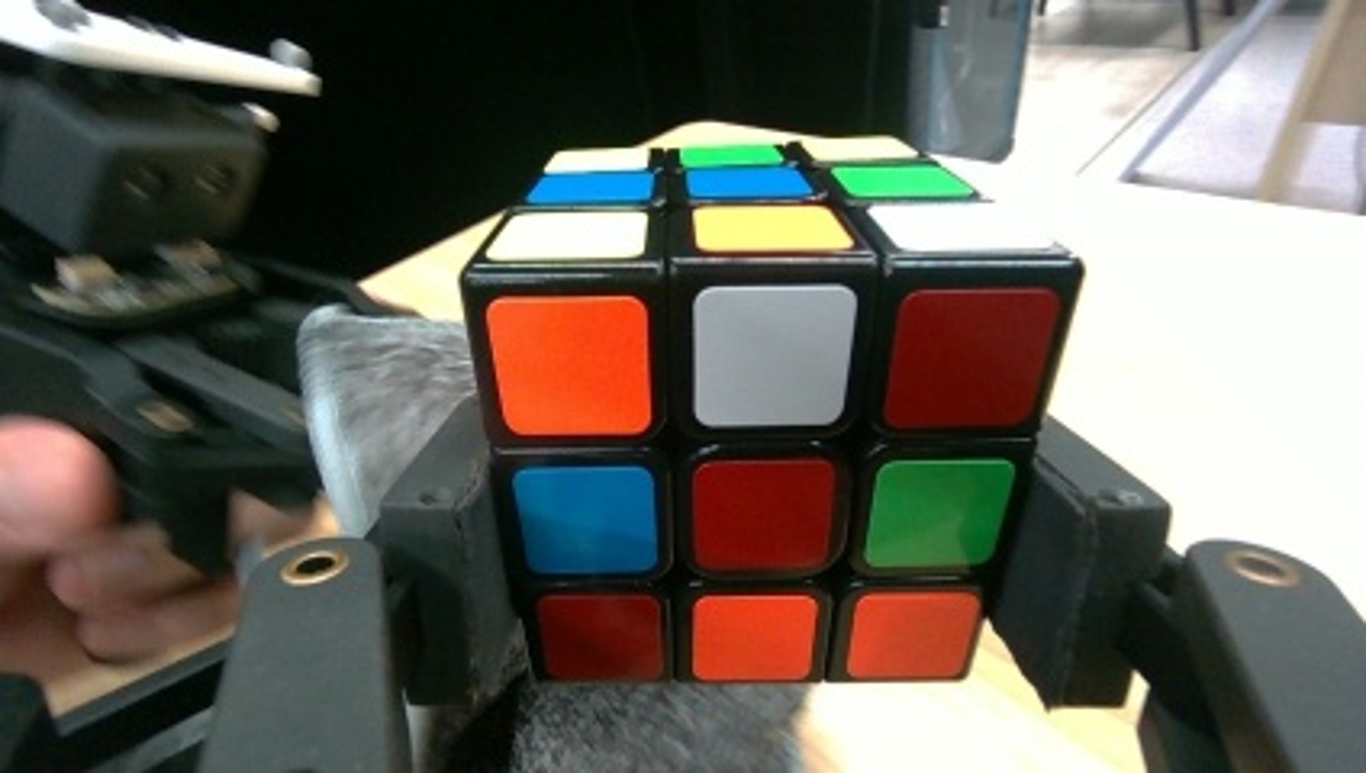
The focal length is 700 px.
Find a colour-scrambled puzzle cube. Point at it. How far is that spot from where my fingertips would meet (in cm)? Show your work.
Where the fingertips would meet: at (736, 427), depth: about 11.2 cm
Colour-scrambled puzzle cube: at (771, 314), depth: about 7.0 cm
Ahead = object depth - fingertip depth = 7.0 - 11.2 = -4.2 cm
Right of the fingertips: about 0.0 cm
Down from the fingertips: about -1.4 cm
Straight-line distance = sqrt(ahead^2 + right^2 + down^2) = sqrt((-4.2)^2 + 0.0^2 + (-1.4)^2) = 4.4 cm
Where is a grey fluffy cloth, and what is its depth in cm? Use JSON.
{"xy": [384, 375], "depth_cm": 14.3}
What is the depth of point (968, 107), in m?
1.753
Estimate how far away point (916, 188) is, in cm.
8.8
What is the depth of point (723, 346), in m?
0.072
